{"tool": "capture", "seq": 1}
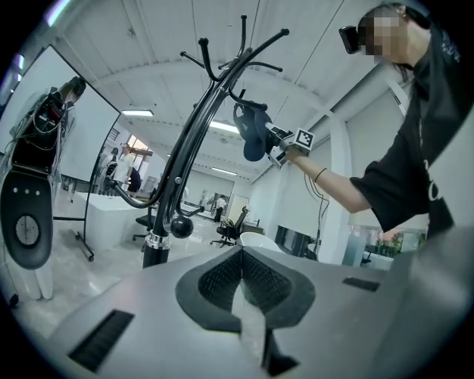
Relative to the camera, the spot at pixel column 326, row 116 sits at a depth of one hundred forty-one centimetres.
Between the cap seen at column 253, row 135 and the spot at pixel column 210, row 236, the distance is three hundred forty-three centimetres.
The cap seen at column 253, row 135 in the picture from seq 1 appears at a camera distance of thirty-seven centimetres.
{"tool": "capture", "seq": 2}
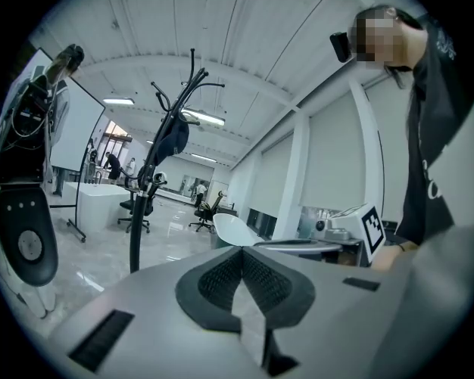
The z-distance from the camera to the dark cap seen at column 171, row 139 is forty-six centimetres.
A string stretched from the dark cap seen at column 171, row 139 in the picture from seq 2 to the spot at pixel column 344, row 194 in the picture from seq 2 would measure one hundred thirty-six centimetres.
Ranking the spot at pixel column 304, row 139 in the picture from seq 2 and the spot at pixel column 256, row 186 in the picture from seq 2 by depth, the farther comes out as the spot at pixel column 256, row 186 in the picture from seq 2.
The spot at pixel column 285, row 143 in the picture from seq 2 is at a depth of two hundred twenty centimetres.
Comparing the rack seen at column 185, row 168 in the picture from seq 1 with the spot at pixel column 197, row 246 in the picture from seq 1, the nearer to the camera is the rack seen at column 185, row 168 in the picture from seq 1.
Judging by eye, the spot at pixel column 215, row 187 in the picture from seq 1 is four hundred forty-nine centimetres from the camera.
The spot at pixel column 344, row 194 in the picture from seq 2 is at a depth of eighty-two centimetres.
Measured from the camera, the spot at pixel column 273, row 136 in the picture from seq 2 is two hundred forty-seven centimetres away.
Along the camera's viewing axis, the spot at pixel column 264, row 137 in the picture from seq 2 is two hundred eighty-three centimetres out.
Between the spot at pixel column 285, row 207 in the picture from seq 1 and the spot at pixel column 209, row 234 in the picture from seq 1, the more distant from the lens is the spot at pixel column 209, row 234 in the picture from seq 1.
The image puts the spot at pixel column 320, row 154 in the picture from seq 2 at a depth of one hundred nineteen centimetres.
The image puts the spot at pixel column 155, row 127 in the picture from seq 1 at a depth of three hundred nine centimetres.
